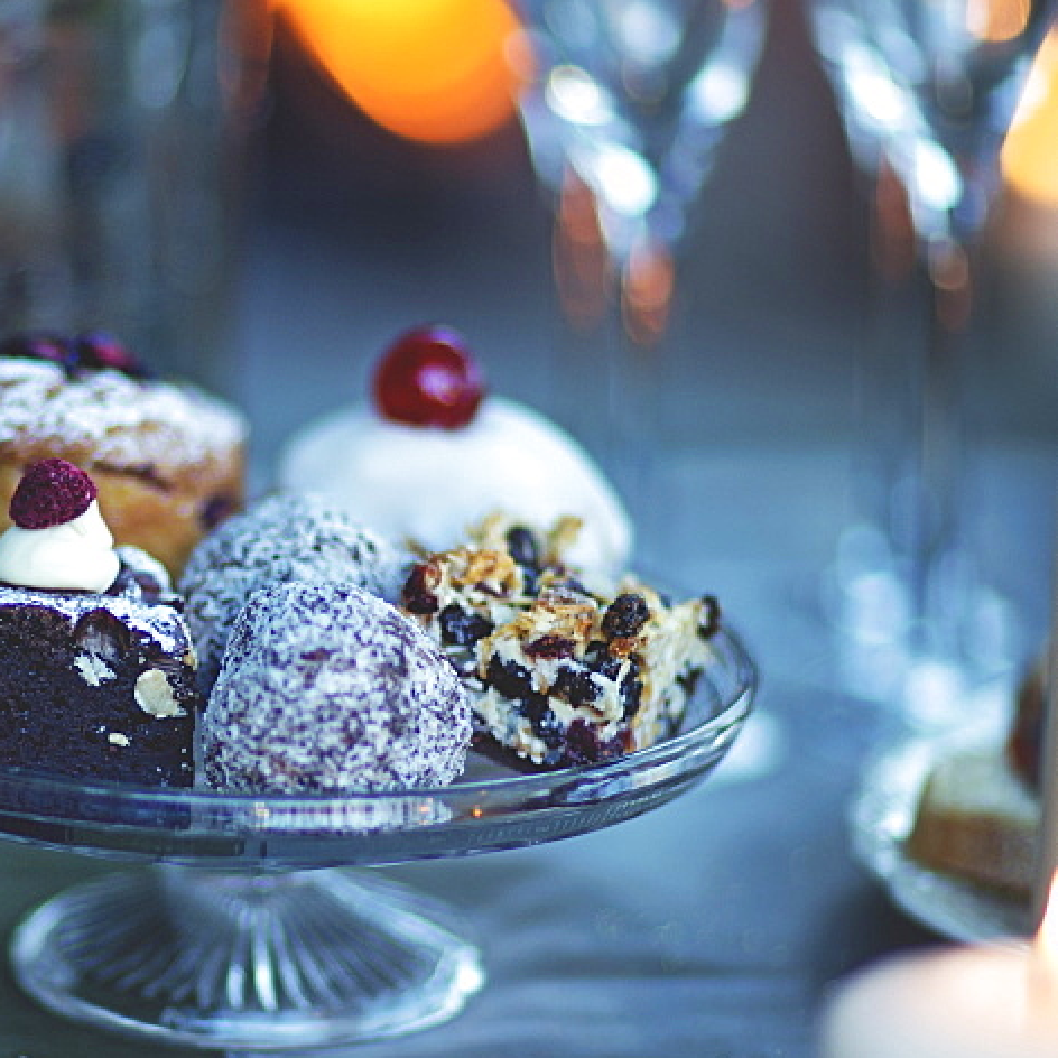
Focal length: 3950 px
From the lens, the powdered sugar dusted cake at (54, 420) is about 75 cm away.
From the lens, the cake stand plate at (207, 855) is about 67 cm away.
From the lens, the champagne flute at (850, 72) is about 86 cm away.
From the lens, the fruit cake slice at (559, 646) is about 69 cm away.
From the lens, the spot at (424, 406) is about 78 cm away.
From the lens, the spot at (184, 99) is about 86 cm away.
